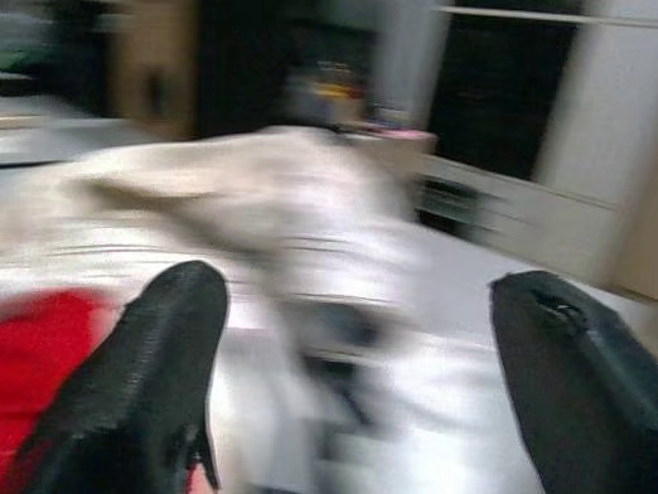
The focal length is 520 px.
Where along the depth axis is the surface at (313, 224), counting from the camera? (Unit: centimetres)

26.3

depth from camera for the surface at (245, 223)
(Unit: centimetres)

29.9

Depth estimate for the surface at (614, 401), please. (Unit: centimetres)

6.4

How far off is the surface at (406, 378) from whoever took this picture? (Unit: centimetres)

32.0

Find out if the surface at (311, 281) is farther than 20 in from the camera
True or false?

False

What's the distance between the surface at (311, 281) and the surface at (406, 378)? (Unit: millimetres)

119

